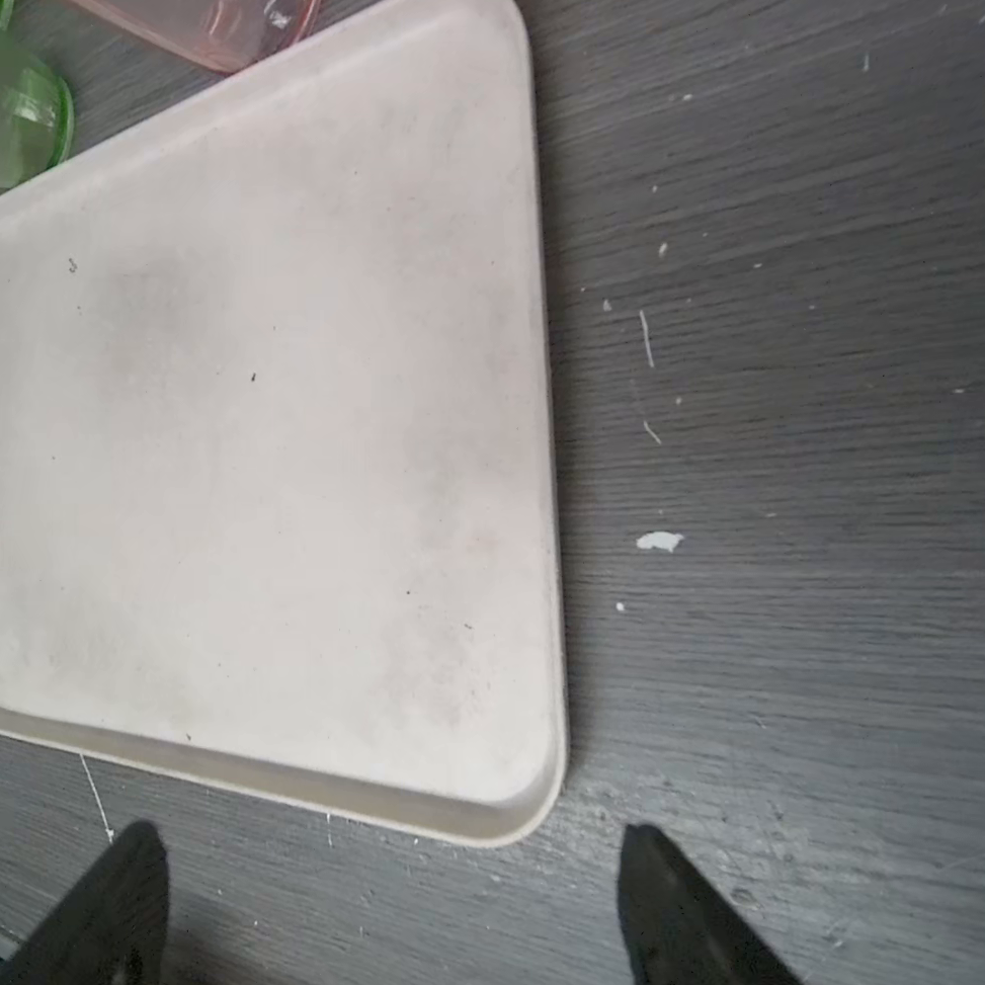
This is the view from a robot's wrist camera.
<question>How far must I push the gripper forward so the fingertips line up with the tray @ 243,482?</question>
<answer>around 19cm</answer>
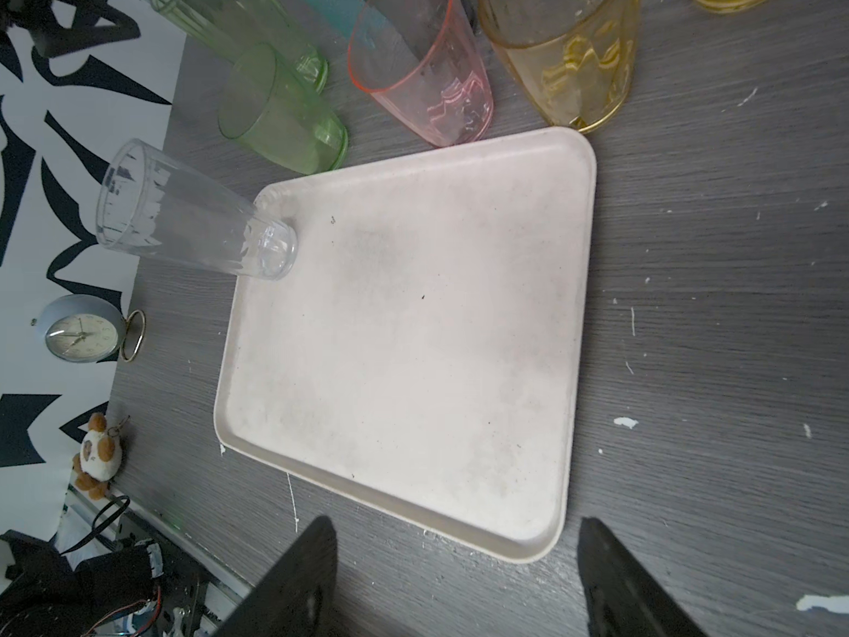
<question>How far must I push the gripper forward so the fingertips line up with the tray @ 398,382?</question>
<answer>around 19cm</answer>
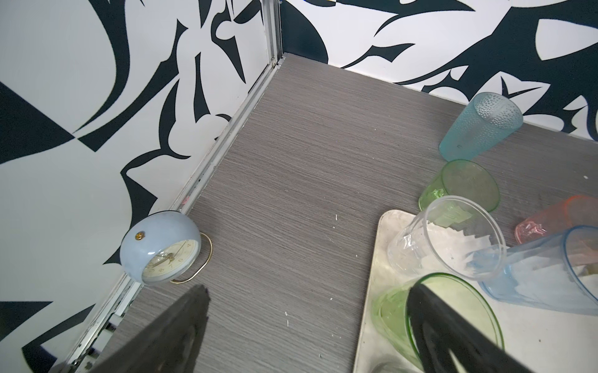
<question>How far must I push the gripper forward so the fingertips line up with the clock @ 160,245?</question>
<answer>around 13cm</answer>
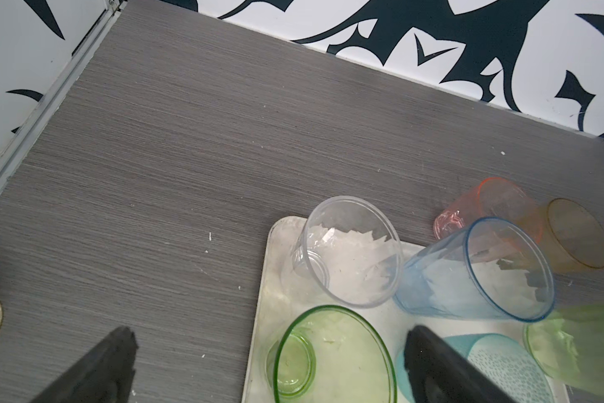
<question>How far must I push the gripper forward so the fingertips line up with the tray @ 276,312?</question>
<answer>around 16cm</answer>
